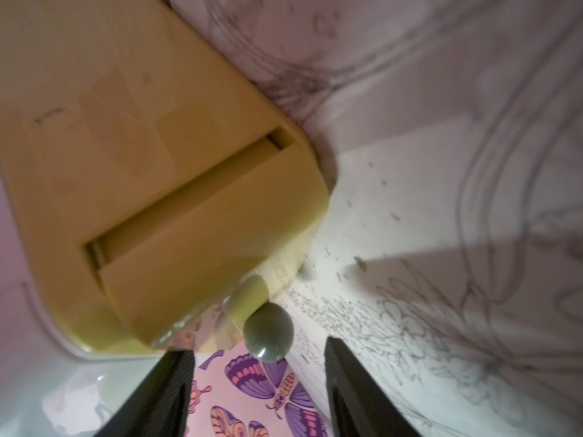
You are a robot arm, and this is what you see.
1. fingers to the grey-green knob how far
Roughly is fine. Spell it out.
four centimetres
